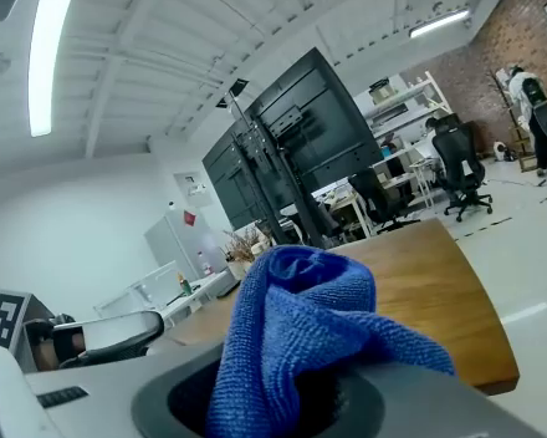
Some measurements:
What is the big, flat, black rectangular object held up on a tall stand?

A large screen, seen from behind

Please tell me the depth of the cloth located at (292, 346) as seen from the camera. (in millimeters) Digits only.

64

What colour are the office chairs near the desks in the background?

Black

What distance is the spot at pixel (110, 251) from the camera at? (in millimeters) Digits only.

1610

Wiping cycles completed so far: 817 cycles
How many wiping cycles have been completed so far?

817 cycles

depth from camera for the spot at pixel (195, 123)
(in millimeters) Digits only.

2766

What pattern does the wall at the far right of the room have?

Brickwork

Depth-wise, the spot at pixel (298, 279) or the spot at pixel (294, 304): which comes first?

spot at pixel (294, 304)

